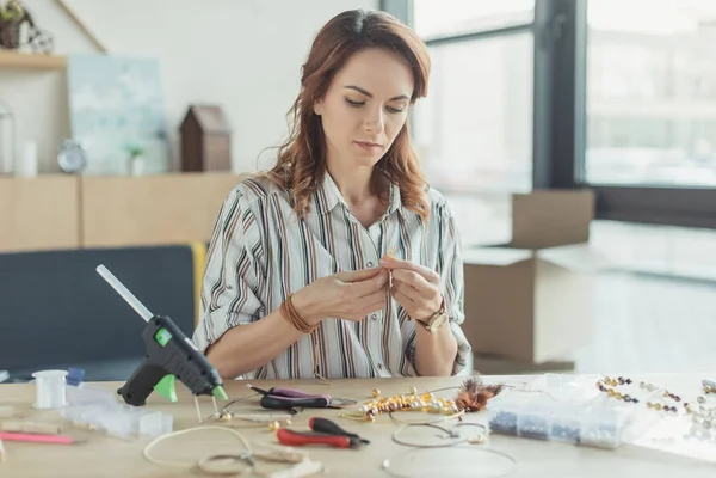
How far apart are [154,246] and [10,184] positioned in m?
0.54

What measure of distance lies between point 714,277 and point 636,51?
2.59 feet

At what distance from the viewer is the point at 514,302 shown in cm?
283

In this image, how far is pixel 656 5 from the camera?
114 inches

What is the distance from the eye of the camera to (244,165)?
12.8ft

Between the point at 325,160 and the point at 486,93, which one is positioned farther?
the point at 486,93

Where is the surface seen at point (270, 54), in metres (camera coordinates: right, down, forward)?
(-0.38, -0.81, 3.92)

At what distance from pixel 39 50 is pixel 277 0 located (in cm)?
105

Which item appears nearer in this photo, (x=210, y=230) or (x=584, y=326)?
(x=584, y=326)

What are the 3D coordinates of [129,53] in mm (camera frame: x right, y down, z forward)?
(-913, -741, 3580)

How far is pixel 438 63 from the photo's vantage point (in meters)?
3.82

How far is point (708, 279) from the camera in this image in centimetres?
282

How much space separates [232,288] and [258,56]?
7.54ft

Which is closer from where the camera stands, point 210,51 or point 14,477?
point 14,477

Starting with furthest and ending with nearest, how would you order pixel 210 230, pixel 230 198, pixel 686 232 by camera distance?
1. pixel 210 230
2. pixel 686 232
3. pixel 230 198

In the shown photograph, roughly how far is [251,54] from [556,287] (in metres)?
1.78

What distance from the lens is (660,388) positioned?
1.56 meters

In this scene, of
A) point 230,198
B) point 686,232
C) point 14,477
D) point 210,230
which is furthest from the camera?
point 210,230

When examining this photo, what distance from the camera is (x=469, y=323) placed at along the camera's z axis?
2975 mm

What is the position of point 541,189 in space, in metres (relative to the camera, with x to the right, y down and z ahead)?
(0.68, -0.18, 3.33)

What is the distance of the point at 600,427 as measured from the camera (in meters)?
1.26

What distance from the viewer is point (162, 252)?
3.27m

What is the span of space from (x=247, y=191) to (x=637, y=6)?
5.68 ft
